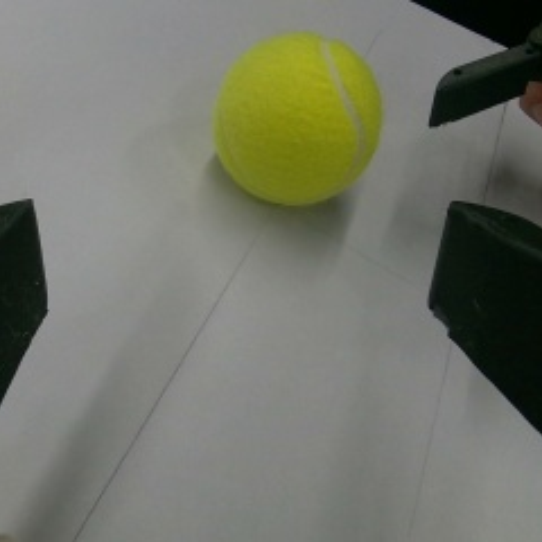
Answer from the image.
Does a 10cm opening suffice to grasp the tennis ball across its width? Yes or no?
Yes.

